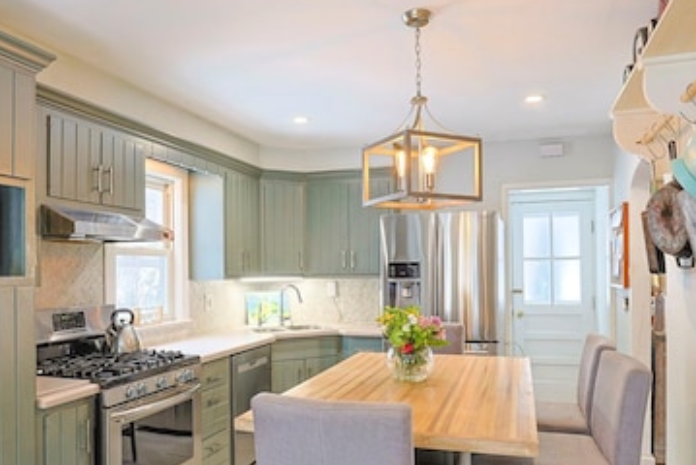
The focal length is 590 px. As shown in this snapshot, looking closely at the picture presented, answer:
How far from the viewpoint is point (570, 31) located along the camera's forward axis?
9.44 feet

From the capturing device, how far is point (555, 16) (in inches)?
106

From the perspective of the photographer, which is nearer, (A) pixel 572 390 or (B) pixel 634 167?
(B) pixel 634 167

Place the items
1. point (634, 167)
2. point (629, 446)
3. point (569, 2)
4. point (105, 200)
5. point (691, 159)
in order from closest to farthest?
point (691, 159), point (629, 446), point (569, 2), point (105, 200), point (634, 167)

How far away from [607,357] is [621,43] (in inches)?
62.0

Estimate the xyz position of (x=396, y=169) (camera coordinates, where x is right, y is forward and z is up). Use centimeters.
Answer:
(21, 260, 27)

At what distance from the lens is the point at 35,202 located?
2.56 meters

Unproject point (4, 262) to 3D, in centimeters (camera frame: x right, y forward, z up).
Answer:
(-136, 228, -12)

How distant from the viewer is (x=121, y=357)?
10.0 feet

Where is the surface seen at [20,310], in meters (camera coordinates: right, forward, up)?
(-1.26, 2.22, -0.30)

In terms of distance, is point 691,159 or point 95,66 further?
point 95,66

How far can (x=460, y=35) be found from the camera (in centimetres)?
288

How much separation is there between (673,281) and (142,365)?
2547 mm

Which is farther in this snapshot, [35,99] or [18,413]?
[35,99]

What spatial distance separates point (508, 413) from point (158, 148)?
2.69 metres

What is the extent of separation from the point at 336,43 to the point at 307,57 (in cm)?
24

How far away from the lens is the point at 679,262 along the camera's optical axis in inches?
99.9

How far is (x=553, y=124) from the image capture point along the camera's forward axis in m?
4.71

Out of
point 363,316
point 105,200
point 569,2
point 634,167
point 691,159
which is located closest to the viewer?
point 691,159

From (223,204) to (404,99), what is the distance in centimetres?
156

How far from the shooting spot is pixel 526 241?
5.77 meters

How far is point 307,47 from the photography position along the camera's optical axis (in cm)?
296

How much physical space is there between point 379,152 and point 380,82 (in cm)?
101
